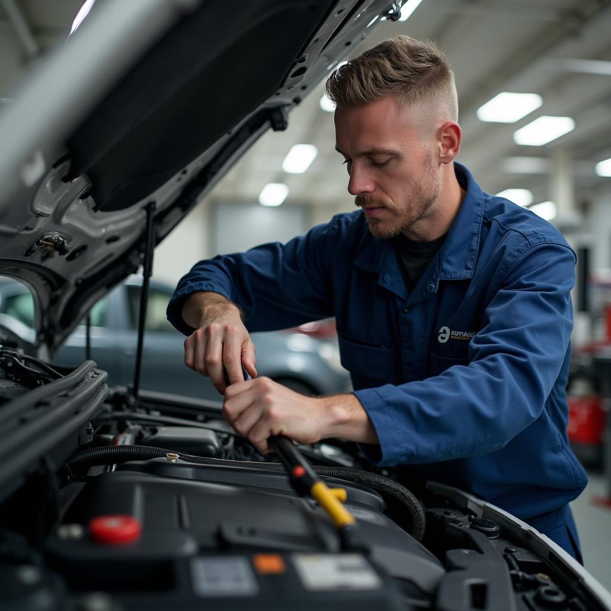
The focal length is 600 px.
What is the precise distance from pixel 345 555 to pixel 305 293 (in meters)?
1.06

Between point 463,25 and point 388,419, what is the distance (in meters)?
5.45

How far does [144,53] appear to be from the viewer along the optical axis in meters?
0.71

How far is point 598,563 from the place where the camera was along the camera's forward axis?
2.79 metres

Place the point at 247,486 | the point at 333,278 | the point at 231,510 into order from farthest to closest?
the point at 333,278 > the point at 247,486 > the point at 231,510

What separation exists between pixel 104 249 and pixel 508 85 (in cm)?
613

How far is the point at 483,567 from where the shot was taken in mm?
850

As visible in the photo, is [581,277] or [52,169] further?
[581,277]

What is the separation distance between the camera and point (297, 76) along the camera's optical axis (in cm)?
133

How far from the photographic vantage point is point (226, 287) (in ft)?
4.98

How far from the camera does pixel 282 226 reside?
13.3 metres

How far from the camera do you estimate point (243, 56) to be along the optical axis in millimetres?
950

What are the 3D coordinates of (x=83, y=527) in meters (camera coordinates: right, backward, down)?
(-0.26, -0.71, 0.26)

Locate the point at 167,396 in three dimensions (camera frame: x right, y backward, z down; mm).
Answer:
(-442, -1909, 291)

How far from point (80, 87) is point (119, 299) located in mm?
3818

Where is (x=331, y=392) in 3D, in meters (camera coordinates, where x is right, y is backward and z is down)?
(0.19, -4.43, 0.65)

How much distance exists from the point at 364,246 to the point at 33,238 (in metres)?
0.78

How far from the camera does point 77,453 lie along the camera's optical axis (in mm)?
1055

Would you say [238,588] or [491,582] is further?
[491,582]

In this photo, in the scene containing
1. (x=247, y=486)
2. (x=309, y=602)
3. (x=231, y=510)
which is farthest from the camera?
(x=247, y=486)

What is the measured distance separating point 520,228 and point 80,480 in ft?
3.24

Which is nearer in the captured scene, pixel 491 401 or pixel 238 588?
pixel 238 588

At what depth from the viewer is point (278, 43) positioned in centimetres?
100
